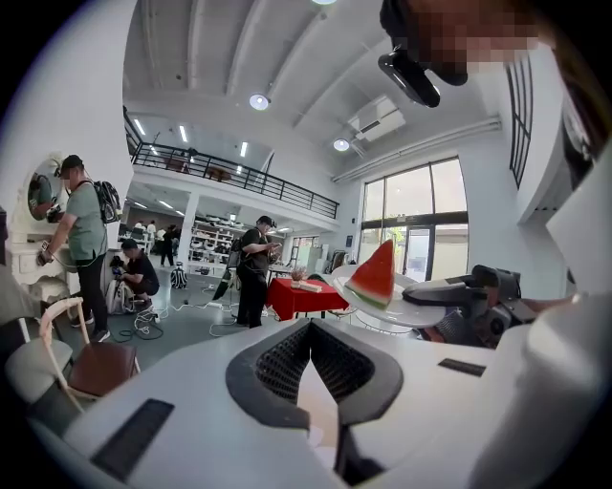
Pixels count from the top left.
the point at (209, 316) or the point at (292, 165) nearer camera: the point at (209, 316)
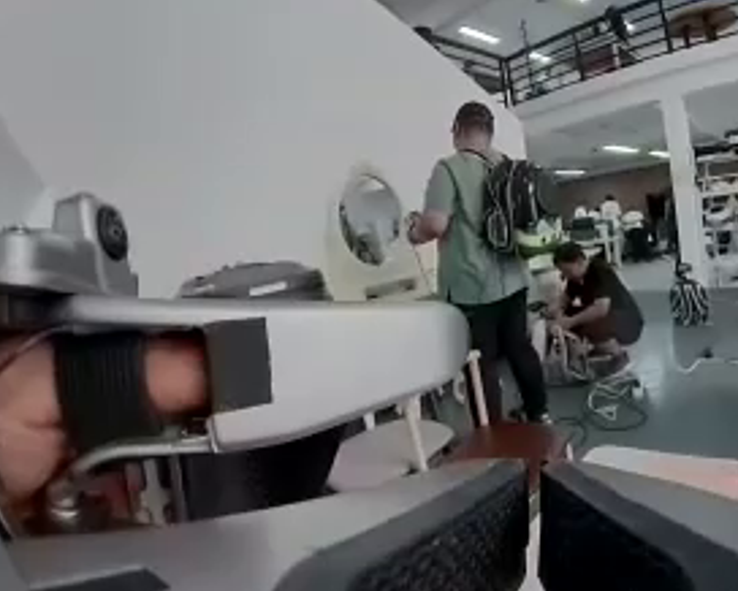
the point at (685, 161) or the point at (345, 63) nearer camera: the point at (345, 63)
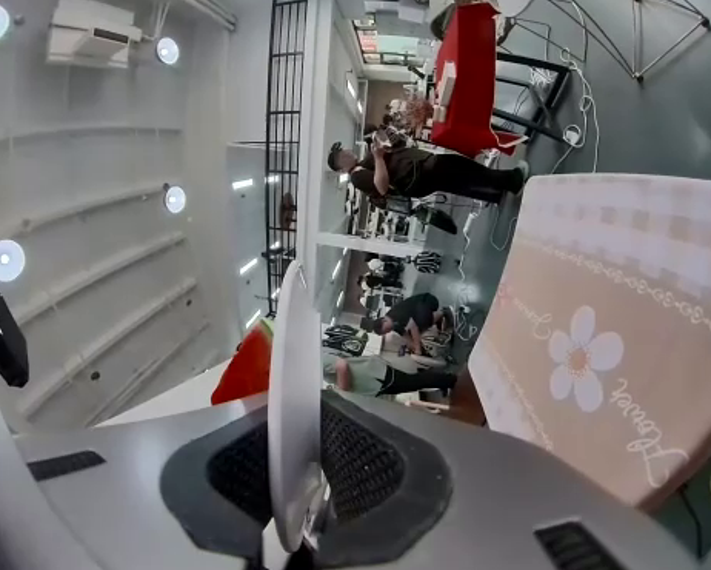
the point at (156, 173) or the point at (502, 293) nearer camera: the point at (502, 293)
